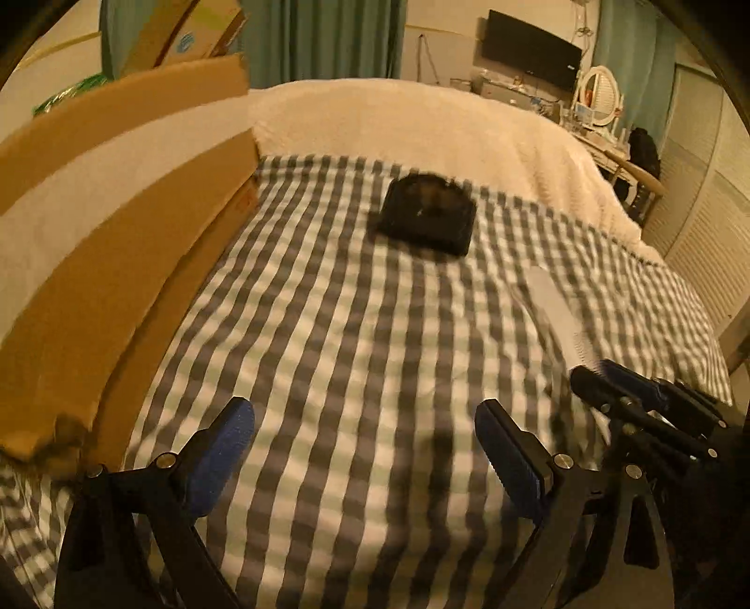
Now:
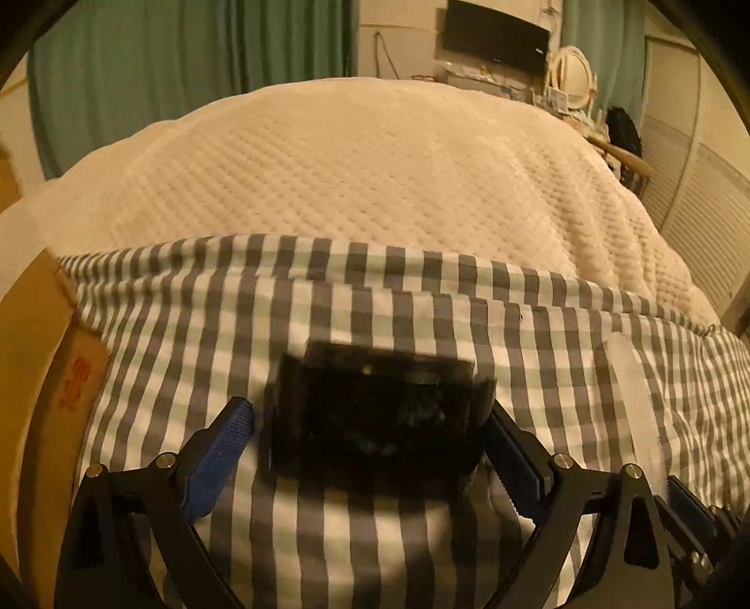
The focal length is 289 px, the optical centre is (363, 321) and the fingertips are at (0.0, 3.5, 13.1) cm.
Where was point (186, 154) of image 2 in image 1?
[298, 111]
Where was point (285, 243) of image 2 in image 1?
[377, 164]
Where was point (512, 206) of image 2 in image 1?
[503, 168]
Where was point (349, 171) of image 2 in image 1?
[408, 138]
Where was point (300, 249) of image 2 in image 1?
[385, 167]
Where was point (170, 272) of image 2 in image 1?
[306, 168]
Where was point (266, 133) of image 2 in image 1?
[354, 109]
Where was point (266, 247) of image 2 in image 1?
[366, 164]
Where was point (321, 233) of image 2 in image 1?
[395, 162]
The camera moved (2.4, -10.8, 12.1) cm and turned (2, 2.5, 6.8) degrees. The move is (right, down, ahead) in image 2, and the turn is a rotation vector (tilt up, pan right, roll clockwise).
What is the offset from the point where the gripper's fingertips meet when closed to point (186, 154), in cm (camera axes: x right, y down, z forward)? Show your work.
In image 1: (298, 111)
Lens distortion: too large to triangulate
Estimated depth: about 18.7 cm
Right of the camera: about -15.6 cm
Down from the camera: about -14.7 cm
From the fingertips = (right, down, depth) - fingertips = (-15.6, -14.7, 18.7) - (0.0, 3.5, 13.1) = (-15.6, -18.2, 5.6) cm
Between the fingers? no
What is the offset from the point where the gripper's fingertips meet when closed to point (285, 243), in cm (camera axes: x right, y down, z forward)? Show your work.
In image 1: (377, 164)
Lens distortion: too large to triangulate
Estimated depth: about 13.8 cm
Right of the camera: about -3.9 cm
Down from the camera: about -3.9 cm
From the fingertips = (right, down, depth) - fingertips = (-3.9, -3.9, 13.8) - (0.0, 3.5, 13.1) = (-3.9, -7.4, 0.7) cm
Between the fingers? no
